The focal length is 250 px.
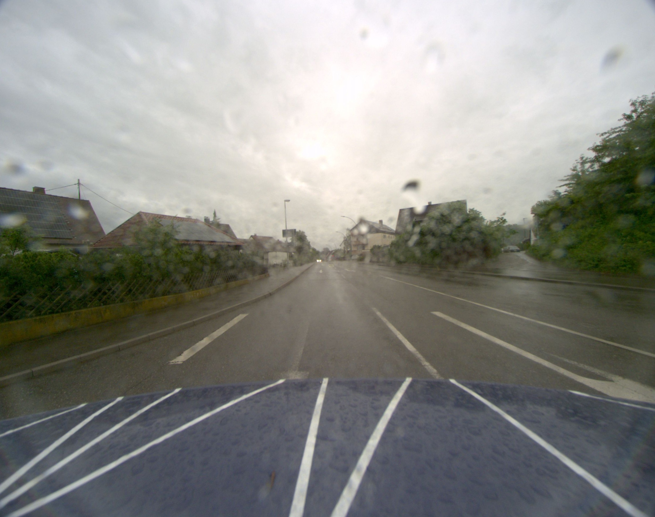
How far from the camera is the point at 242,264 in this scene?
1304 centimetres

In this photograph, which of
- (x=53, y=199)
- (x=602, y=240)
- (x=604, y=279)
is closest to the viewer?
(x=604, y=279)

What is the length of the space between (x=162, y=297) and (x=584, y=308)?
1214 centimetres

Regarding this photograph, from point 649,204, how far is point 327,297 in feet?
46.0

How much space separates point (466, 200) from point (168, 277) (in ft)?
134

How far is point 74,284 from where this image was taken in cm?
608

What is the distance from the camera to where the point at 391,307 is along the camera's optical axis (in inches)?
292

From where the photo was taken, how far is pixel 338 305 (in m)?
7.88

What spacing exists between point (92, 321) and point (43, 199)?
27.0m

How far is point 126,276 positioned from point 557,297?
13.0m

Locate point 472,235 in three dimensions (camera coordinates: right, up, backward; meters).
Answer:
(11.60, 1.87, -19.69)

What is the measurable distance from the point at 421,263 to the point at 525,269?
366 inches

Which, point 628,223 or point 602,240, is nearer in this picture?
point 628,223

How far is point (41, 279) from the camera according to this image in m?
5.21

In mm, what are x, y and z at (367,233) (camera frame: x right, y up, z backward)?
(11224, 6991, -68980)

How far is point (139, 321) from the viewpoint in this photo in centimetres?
659

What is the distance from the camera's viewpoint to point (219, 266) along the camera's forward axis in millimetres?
10691

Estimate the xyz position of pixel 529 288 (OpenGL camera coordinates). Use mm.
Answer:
(8209, -1211, -10021)

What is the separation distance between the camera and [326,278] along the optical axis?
16.8 meters

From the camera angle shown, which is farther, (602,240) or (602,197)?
(602,197)

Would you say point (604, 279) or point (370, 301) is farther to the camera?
point (604, 279)

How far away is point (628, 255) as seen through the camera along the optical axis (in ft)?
35.8

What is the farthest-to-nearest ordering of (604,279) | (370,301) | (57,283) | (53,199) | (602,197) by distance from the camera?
(53,199), (602,197), (604,279), (370,301), (57,283)
